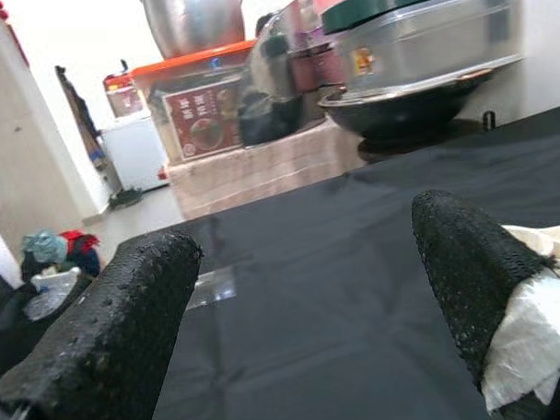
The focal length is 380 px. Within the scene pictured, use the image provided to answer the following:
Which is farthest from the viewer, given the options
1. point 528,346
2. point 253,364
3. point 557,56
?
point 557,56

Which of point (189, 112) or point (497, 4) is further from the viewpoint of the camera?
point (189, 112)

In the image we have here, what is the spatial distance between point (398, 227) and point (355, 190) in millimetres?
138

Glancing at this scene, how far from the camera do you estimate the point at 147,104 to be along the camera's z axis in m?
1.033

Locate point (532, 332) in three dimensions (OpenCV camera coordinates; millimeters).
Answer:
(41, 20, 60)

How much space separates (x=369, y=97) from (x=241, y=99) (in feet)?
1.356

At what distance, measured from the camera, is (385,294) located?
0.300 meters

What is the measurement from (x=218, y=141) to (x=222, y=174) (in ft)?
0.320

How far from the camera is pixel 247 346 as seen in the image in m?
0.282

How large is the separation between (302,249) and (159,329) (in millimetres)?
330

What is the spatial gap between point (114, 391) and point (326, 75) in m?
1.161

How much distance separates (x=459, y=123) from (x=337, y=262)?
2.015ft

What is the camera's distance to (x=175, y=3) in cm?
99.9

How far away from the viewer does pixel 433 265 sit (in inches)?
3.54

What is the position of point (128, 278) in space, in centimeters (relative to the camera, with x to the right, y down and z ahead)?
(-2.9, 1.3, 7.3)

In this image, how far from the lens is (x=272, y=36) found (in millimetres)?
1027

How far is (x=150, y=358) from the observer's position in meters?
0.072

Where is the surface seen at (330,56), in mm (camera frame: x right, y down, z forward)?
(146, -445, 1077)

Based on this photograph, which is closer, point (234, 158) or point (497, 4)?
point (497, 4)

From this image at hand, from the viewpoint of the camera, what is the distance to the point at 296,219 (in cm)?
48.0

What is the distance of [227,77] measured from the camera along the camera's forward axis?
1.025 meters

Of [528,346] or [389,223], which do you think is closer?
[528,346]

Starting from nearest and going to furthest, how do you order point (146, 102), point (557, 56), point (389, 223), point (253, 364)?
point (253, 364) → point (389, 223) → point (557, 56) → point (146, 102)
